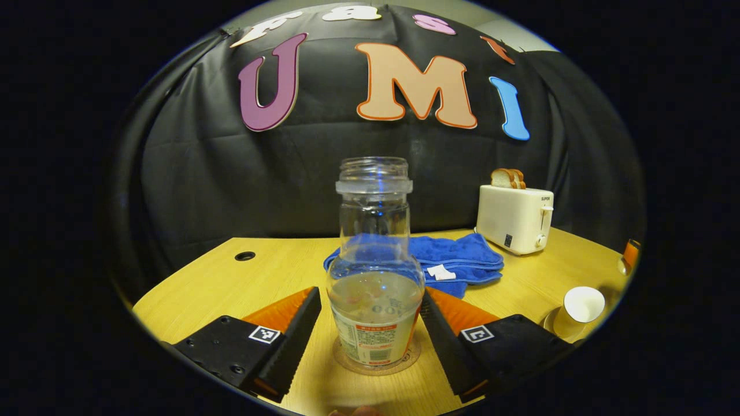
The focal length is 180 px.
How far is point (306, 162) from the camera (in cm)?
39.9
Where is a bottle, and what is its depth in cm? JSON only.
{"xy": [376, 275], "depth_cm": 9.4}
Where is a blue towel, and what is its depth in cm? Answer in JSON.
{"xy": [469, 259], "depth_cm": 29.1}
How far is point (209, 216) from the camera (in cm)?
42.2
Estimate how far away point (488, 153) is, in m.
0.426
